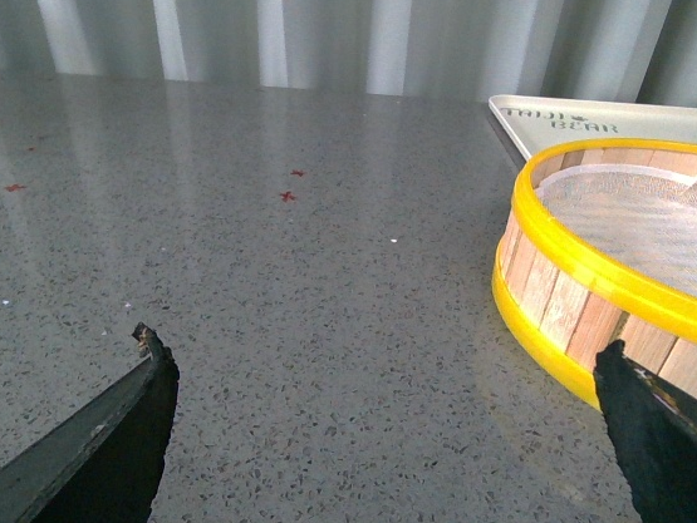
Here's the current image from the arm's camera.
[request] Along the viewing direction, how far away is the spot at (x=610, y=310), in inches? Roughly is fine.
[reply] around 8 inches
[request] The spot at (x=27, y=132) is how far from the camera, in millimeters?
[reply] around 504 millimeters
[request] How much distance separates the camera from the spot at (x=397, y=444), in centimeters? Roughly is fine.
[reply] around 21 centimeters
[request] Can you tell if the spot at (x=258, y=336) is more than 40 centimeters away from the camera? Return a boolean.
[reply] false
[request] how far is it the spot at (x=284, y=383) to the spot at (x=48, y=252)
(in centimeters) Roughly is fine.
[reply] around 19 centimeters
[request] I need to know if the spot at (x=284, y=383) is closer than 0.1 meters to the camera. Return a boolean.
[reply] false
